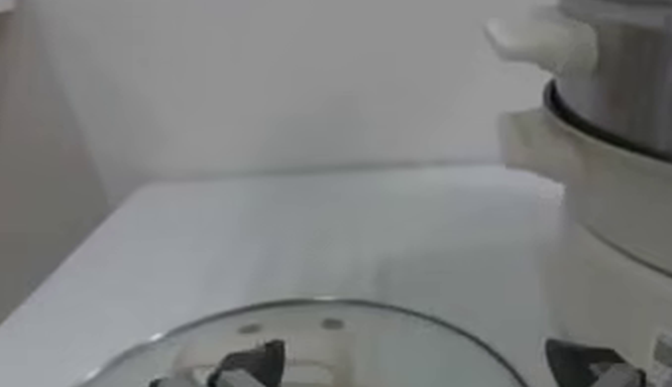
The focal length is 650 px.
Operator: Measure how far pixel (298,82) and pixel (661,342) are from each other. (Unit: millimeters) Answer in JSON.
Robot: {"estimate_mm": 468}
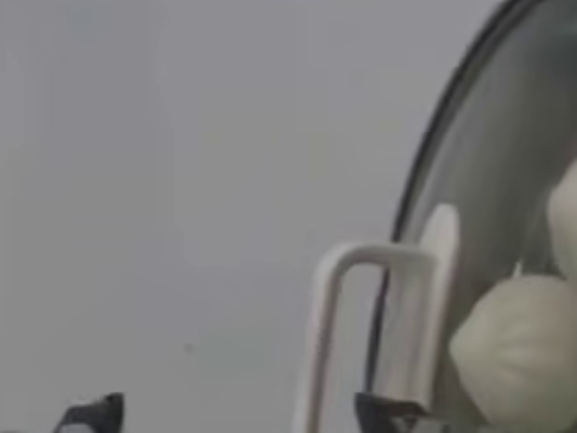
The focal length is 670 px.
Operator: Measure how far pixel (285,307) and pixel (112,348) are from each other. (Unit: millimeters) Answer in JSON.
Robot: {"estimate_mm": 149}
